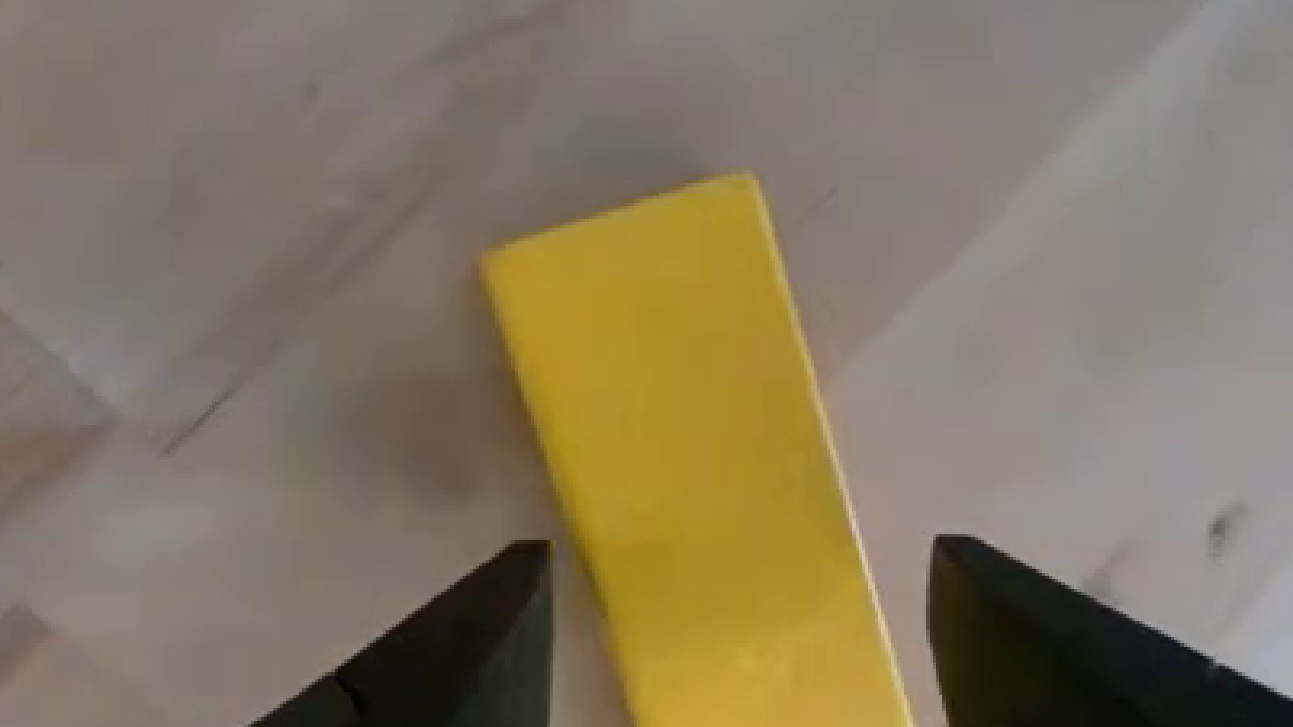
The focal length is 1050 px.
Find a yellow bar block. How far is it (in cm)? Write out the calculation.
Pixel: (715, 561)
Edge pixels: (605, 634), (861, 548)
Size in the image = √((861 − 605)² + (634 − 548)²) = 270 px
Actual size ≈ 2.9 cm
Distance = focal length × actual size / size in the image = 1050 × 2.9 / 270 = 11.3 cm
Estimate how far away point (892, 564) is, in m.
0.130
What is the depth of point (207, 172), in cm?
10.9
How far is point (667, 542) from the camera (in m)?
0.108
